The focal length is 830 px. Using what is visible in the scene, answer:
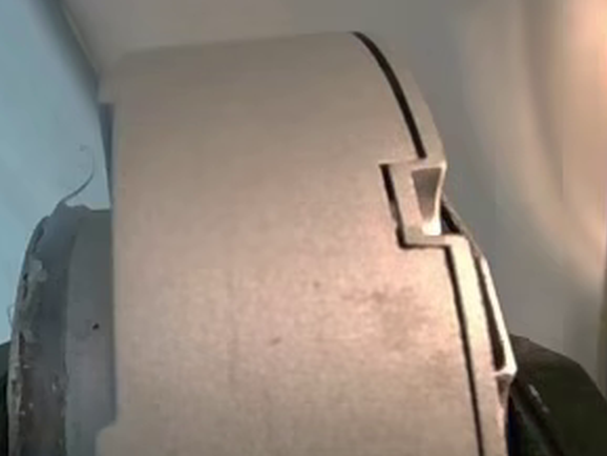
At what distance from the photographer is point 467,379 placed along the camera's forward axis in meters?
0.07

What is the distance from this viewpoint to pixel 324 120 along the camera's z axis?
78mm

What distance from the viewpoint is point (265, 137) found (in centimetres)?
7.6

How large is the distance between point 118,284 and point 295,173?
19mm

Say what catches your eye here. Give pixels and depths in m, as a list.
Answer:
- lid [461, 362]: 0.069 m

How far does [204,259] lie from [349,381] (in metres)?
0.01

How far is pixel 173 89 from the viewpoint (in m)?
0.08

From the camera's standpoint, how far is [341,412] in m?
0.07

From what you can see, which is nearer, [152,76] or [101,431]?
[101,431]

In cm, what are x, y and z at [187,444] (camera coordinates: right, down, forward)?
(-0.9, 1.6, 6.2)

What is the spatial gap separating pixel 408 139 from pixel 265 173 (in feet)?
0.04

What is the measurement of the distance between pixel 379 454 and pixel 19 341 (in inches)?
1.30

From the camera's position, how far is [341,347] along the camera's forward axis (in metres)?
0.07

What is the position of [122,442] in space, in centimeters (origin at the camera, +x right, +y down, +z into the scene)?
(-1.4, 1.6, 6.2)

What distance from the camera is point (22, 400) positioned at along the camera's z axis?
0.229ft

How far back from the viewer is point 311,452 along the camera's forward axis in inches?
2.51
